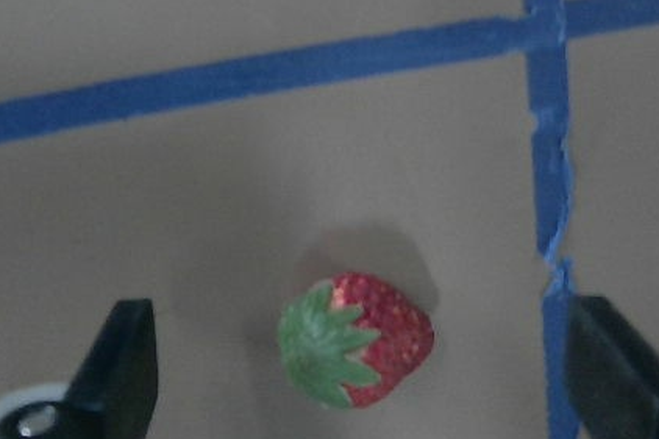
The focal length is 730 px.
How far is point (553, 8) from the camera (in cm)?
16.9
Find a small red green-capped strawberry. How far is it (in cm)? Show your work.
Pixel: (353, 335)
Edges: (297, 386), (400, 293)
Apparent size = √((400 - 297)² + (386 - 293)²) = 139 px
Real size ≈ 3.4 cm
Distance from the camera = focal length × real size / apparent size = 730 × 3.4 / 139 = 17.9 cm
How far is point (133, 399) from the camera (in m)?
0.13
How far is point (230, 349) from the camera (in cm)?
19.3
